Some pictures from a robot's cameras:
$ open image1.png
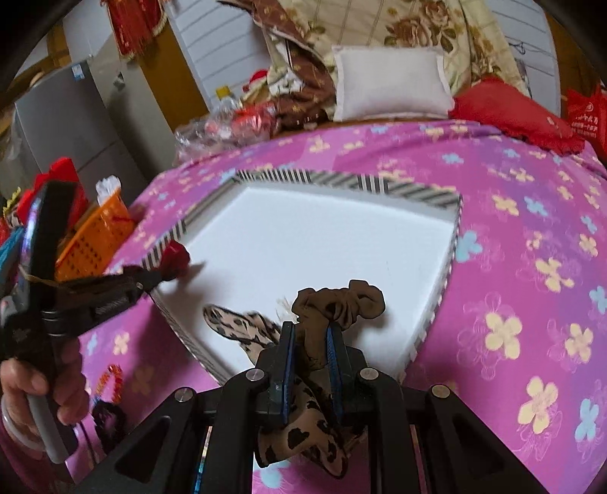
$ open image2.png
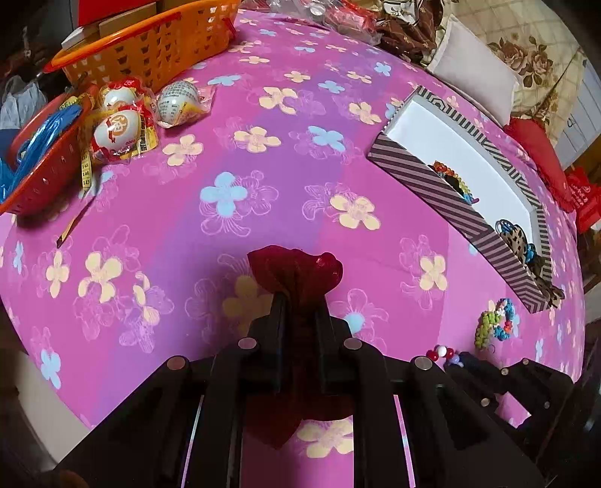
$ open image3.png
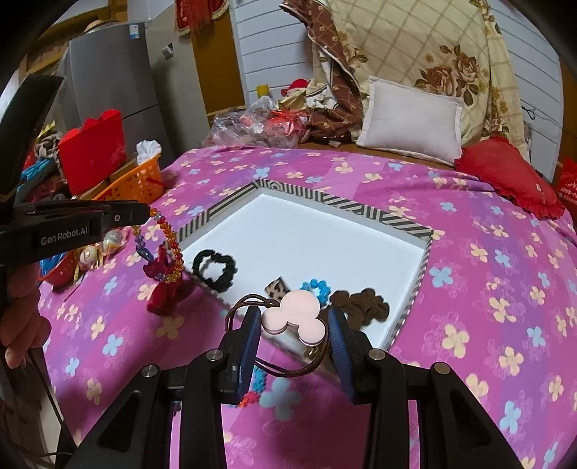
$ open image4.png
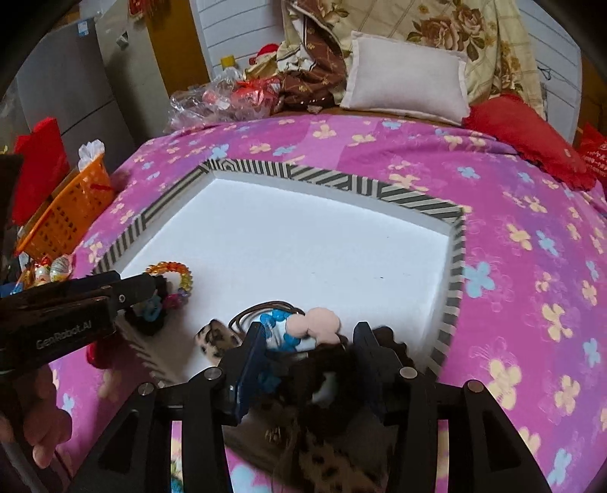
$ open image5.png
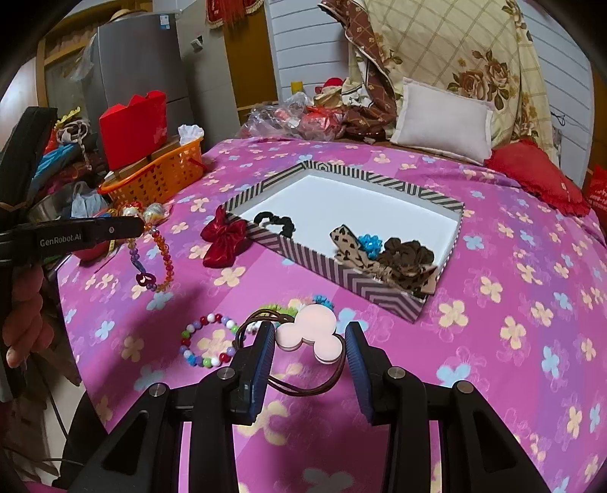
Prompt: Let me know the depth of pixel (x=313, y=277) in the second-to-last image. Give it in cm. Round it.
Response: 19

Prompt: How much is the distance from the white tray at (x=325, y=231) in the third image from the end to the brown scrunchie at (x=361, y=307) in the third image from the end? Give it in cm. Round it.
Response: 16

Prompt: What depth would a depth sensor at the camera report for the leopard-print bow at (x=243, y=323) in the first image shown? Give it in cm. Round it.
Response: 15

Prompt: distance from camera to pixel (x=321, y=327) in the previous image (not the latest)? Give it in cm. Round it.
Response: 14

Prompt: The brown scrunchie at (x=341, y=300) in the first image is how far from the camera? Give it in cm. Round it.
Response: 13

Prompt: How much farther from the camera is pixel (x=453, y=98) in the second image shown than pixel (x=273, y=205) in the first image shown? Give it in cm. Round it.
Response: 7

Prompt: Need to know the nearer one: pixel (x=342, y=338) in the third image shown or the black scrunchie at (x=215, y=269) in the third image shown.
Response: pixel (x=342, y=338) in the third image shown

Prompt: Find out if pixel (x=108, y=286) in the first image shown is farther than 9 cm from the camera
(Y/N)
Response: Y.

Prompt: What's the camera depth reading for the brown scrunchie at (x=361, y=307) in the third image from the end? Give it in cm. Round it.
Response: 19

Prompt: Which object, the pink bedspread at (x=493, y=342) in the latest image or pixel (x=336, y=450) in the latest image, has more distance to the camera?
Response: pink bedspread at (x=493, y=342) in the latest image

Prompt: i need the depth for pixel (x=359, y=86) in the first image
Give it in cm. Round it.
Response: 58

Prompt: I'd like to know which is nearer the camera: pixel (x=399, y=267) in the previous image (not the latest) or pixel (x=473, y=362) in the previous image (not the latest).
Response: pixel (x=473, y=362) in the previous image (not the latest)

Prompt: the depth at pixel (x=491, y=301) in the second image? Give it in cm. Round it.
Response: 18

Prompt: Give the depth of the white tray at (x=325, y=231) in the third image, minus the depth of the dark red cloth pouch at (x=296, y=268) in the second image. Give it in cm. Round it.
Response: 21

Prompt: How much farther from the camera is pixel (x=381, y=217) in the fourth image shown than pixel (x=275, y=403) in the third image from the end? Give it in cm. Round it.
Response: 5

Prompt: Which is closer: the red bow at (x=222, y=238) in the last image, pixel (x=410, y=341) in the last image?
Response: pixel (x=410, y=341) in the last image

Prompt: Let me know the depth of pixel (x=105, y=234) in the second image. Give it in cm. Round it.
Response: 14

